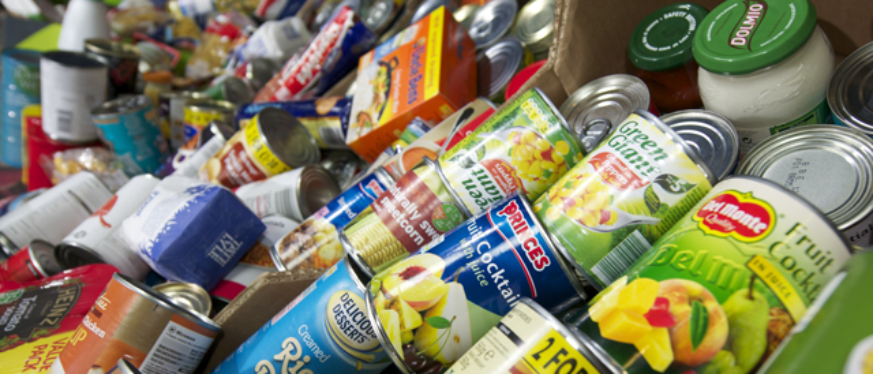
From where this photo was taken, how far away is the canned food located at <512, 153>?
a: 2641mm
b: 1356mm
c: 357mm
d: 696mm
c: 357mm
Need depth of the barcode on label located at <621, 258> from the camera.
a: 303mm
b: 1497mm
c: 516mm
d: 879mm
a: 303mm
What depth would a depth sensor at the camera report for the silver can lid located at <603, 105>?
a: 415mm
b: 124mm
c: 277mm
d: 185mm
a: 415mm
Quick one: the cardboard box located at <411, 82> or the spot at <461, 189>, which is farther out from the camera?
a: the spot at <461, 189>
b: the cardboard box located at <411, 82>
b: the cardboard box located at <411, 82>
